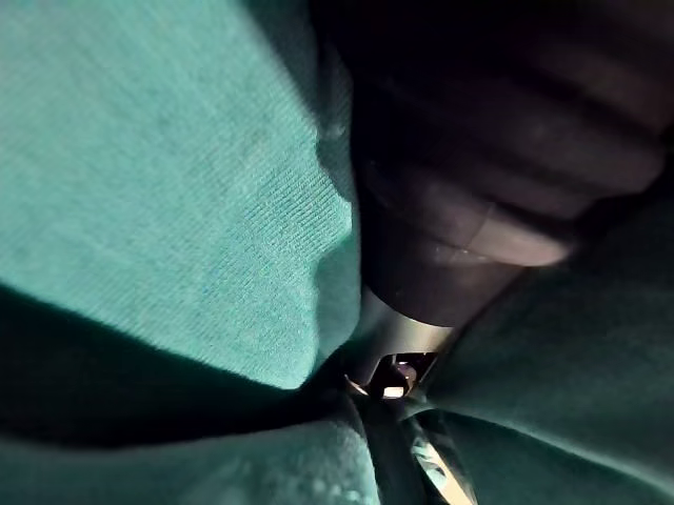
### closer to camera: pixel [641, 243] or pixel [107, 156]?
pixel [107, 156]

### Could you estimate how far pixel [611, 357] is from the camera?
6.9 cm

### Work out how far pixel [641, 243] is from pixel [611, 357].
2.5 cm

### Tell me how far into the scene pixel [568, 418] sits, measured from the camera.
7.2 cm

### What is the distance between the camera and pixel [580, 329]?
7.3 cm

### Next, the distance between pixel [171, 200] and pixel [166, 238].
0.6 cm

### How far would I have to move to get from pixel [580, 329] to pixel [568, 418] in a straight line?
2.0 cm

